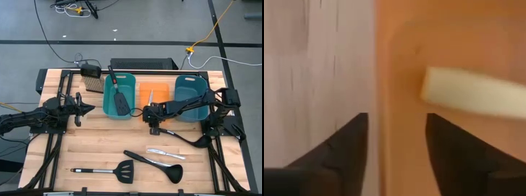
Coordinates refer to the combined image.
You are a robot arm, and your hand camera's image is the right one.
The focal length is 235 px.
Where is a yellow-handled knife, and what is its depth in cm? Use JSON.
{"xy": [511, 104], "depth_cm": 12.0}
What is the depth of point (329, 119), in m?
0.125
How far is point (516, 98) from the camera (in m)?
0.119
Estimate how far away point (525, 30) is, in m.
0.125
